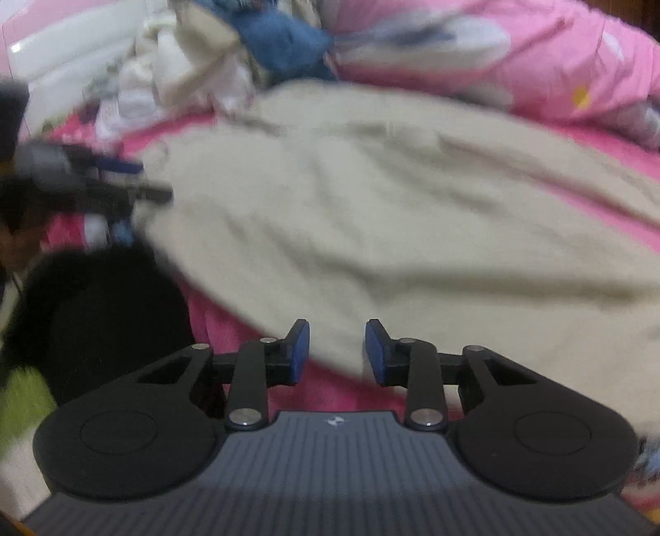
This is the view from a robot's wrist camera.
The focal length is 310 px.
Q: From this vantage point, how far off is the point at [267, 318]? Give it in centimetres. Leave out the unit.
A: 17.2
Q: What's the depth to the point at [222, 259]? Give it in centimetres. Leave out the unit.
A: 19.9
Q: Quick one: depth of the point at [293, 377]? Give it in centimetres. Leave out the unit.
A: 9.4
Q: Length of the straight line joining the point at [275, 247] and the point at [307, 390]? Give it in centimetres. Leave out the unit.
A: 9.6
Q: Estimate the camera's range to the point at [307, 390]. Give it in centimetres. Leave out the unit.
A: 14.5
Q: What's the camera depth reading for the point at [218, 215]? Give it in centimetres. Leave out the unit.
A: 22.4
